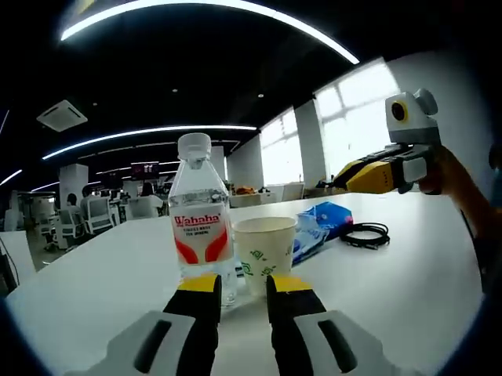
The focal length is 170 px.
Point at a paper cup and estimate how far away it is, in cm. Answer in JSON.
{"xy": [264, 253], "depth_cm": 15.7}
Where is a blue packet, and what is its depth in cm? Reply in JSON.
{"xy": [318, 228], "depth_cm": 32.4}
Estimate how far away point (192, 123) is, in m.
4.10
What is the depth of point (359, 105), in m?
1.92
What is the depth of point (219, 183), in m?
0.14
